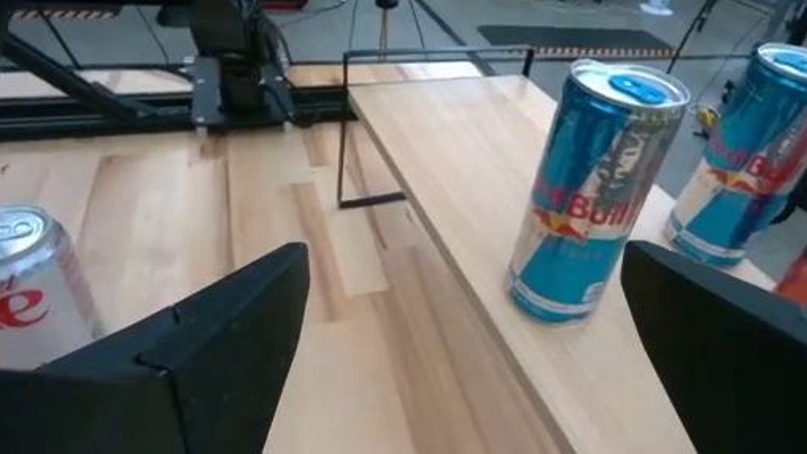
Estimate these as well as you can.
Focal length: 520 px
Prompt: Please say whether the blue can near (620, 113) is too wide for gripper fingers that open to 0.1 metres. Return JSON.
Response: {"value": false}

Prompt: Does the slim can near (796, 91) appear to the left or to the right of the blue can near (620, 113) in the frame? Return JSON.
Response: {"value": "right"}

